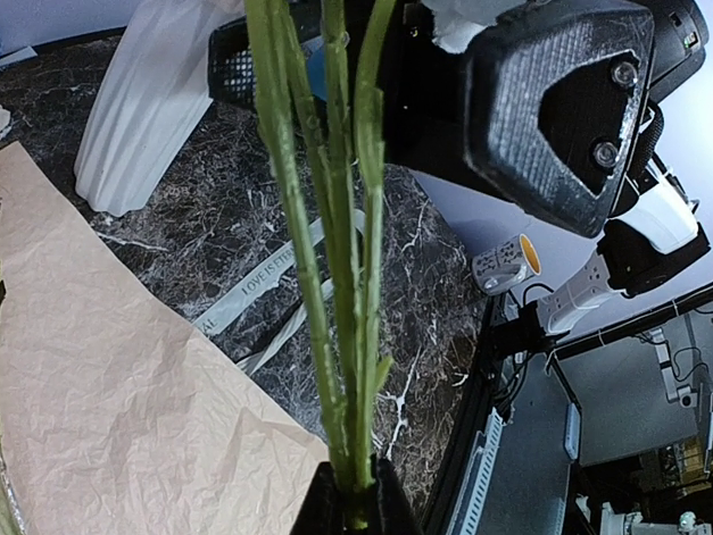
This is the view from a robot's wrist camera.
(1) how much farther is point (433, 323) compared to point (205, 225)
I need it in m. Format: JSON
Solution: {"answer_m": 0.216}
(2) Is point (392, 521) less than 0.03 meters from the camera? Format: JSON
Solution: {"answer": false}
(3) Note to self: check how much farther point (494, 235) is from the camera than point (207, 117). I need it in m. Format: JSON
Solution: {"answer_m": 0.376}
(4) Using depth, how far is point (392, 521) from point (207, 117)? I need it in m. Format: JSON
Solution: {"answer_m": 0.471}
(5) How far back from the lens is point (210, 336)? I need it in m. Format: JSON
Solution: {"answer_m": 0.331}
(6) Point (406, 465) is less than 1 meter from camera, true? Format: JSON
Solution: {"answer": true}
(7) How far off is point (210, 336) from point (406, 465)? I need it in m. Format: JSON
Solution: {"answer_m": 0.282}
